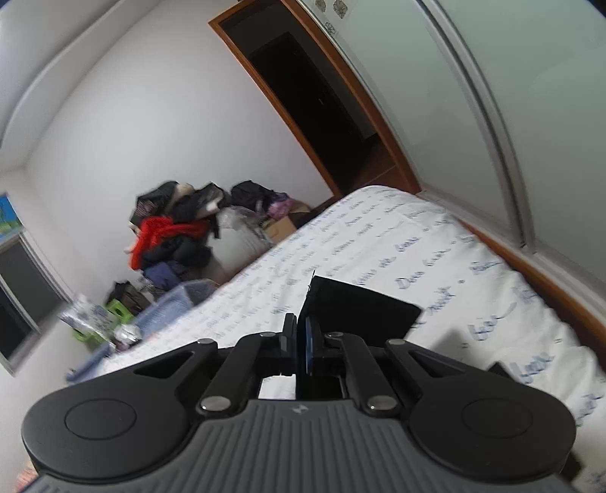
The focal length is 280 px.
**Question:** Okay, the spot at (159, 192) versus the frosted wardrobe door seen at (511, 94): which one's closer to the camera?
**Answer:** frosted wardrobe door seen at (511, 94)

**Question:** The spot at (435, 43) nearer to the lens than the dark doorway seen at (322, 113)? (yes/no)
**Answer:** yes

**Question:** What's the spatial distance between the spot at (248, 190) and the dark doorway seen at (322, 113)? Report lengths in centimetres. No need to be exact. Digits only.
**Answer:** 173

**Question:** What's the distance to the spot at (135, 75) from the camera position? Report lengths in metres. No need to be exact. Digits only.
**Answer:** 1.94

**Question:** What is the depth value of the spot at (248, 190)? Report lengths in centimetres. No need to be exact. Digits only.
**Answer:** 226

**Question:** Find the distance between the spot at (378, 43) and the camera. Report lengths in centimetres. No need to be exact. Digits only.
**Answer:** 76

